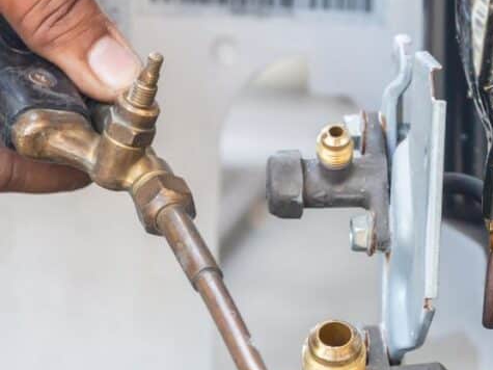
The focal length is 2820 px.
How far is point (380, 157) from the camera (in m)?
0.945
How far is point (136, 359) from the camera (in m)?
1.141
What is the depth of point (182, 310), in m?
1.139
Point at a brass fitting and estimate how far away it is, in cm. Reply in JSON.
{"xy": [334, 357], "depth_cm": 86.3}
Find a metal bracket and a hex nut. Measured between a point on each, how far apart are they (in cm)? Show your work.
Metal bracket: pixel (412, 196), depth: about 92.4 cm
Hex nut: pixel (284, 184), depth: about 92.4 cm
Difference across the image: about 4.2 cm
Depth difference = 92.4 - 92.4 = 0.0 cm
Total distance = sqrt(difference across the image^2 + depth difference^2) = sqrt(4.2^2 + 0.0^2) = 4.2 cm
